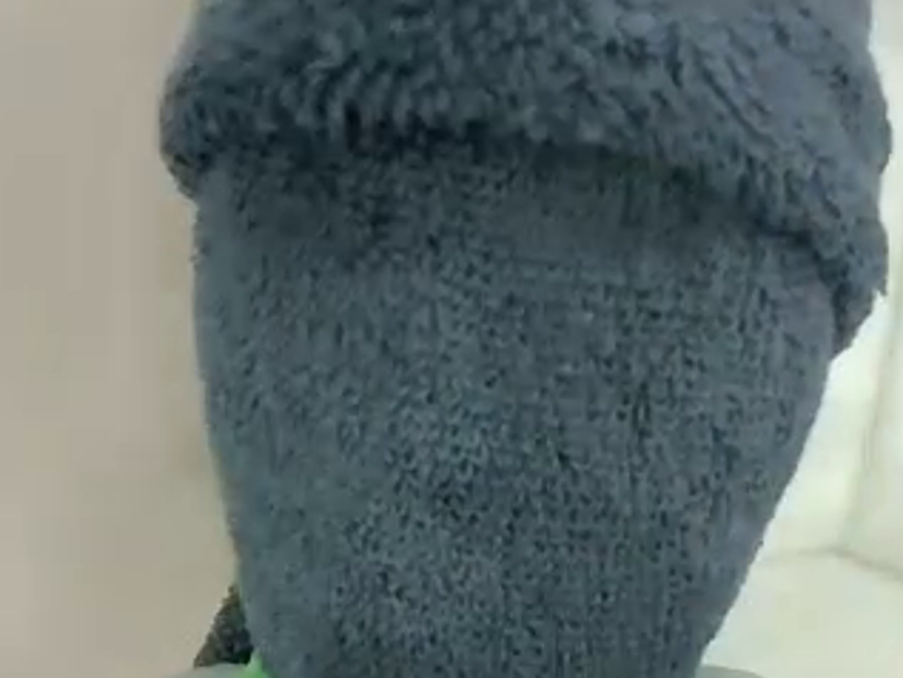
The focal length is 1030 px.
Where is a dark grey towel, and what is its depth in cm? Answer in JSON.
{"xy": [525, 138], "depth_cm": 8.7}
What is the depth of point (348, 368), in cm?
9.5
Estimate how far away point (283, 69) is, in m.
0.089
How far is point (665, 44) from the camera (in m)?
0.085
